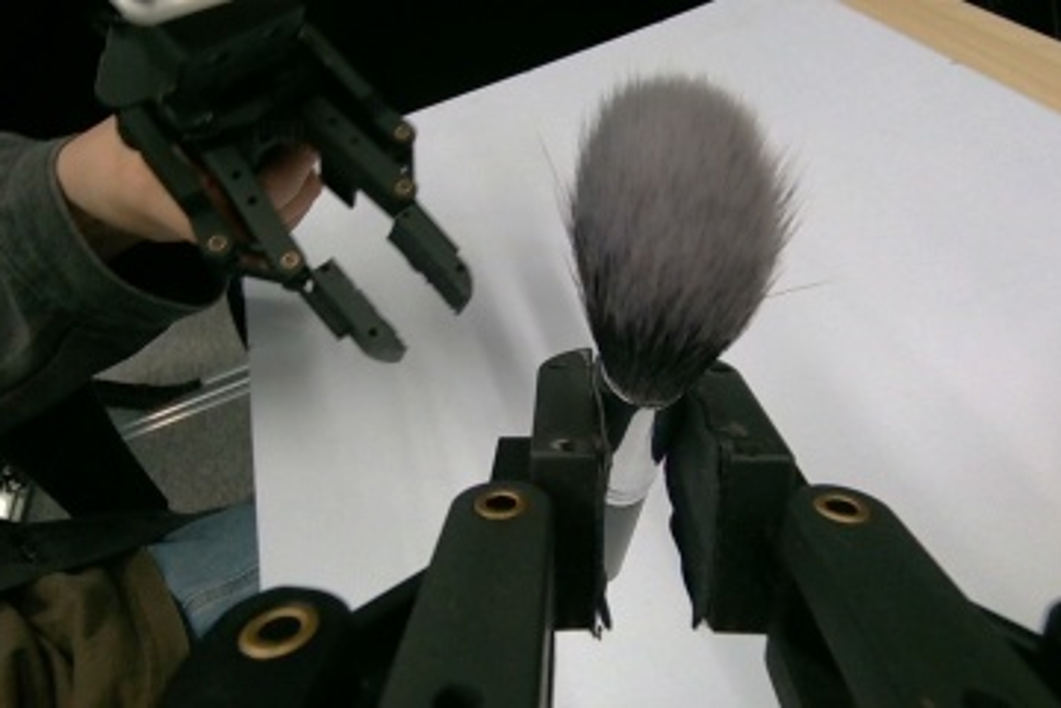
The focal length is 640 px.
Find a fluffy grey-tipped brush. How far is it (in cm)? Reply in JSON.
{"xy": [679, 199], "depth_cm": 6.4}
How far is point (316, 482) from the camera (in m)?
0.320
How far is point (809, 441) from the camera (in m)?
0.279
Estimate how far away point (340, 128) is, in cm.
23.9
